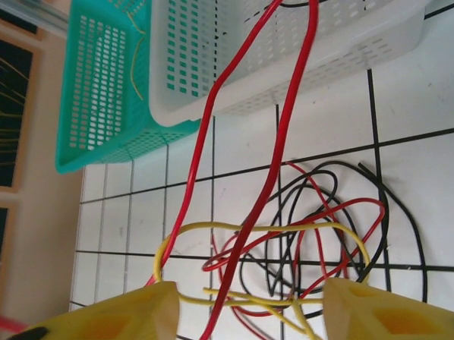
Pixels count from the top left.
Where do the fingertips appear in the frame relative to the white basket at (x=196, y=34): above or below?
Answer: Below.
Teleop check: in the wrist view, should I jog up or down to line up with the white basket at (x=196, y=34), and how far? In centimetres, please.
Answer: Up: 7.5 cm.
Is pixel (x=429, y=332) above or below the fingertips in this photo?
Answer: Below.
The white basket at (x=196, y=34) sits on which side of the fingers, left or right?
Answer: Left.
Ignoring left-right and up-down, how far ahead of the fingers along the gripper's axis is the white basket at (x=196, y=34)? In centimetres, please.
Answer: 32.0 cm.
